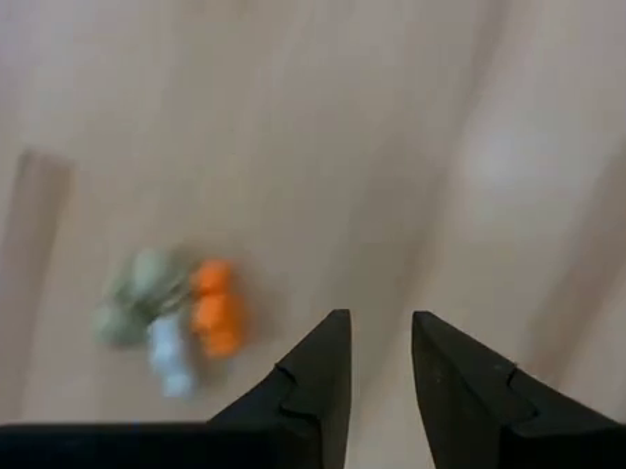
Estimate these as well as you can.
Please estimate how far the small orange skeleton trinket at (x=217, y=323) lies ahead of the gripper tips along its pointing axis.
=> about 5.3 centimeters
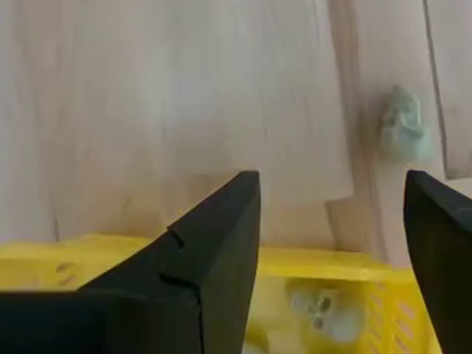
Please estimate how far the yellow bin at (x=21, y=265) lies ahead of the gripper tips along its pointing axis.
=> about 2.5 centimeters
